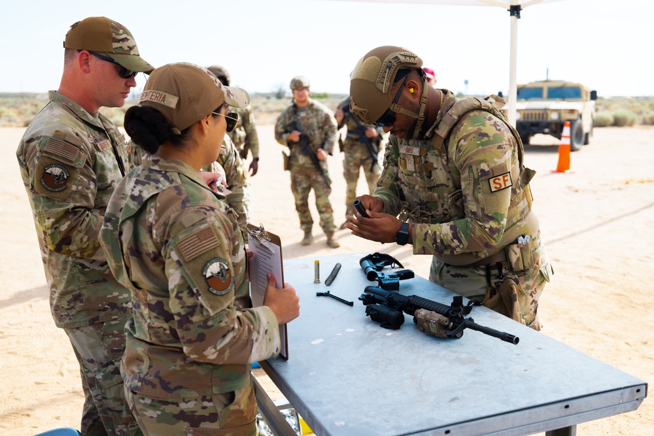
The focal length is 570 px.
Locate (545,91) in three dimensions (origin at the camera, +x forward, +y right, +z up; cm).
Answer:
(1819, 697, 405)

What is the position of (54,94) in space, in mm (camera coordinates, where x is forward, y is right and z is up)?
(2592, -1240, 563)

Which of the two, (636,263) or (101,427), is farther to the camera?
(636,263)

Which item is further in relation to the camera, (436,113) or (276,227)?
(276,227)

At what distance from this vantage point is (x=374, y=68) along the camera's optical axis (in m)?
2.44

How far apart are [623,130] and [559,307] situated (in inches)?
903

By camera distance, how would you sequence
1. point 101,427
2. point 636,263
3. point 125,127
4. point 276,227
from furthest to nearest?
point 276,227 → point 636,263 → point 101,427 → point 125,127

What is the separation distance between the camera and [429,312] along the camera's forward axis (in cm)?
214

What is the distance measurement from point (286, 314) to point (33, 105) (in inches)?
1825

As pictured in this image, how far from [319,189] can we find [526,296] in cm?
521

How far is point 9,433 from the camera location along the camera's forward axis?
345 cm

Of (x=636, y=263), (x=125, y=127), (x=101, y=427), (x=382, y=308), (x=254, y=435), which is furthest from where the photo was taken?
(x=636, y=263)

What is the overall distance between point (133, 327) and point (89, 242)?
775 millimetres

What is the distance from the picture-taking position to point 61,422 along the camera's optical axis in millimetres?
3582

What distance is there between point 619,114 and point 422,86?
2936 centimetres

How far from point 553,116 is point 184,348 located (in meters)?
17.1

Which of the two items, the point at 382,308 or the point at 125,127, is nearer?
the point at 125,127

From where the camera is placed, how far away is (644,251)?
680 cm

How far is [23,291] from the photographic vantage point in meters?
6.02

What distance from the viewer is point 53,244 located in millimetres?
2375

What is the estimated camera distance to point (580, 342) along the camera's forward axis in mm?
4543

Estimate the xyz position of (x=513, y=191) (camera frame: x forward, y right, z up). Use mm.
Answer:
(2582, 847, 119)

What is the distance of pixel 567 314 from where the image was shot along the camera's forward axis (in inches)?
202
